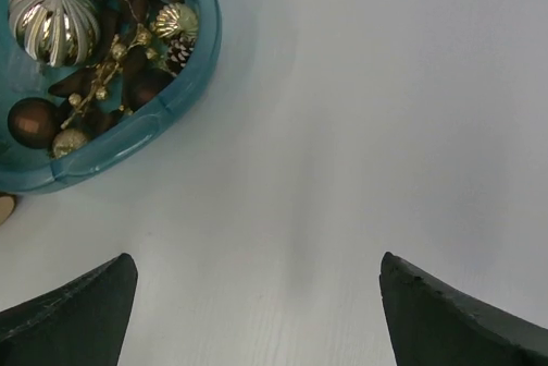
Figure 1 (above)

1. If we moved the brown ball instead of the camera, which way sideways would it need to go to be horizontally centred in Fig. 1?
Right
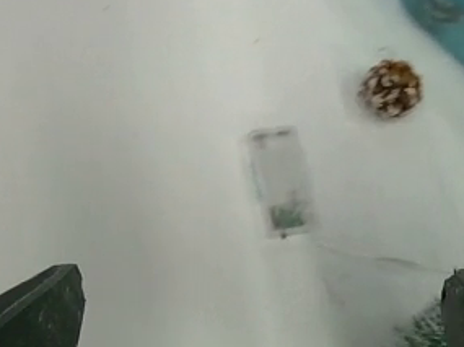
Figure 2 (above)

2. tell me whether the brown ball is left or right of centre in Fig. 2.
Right
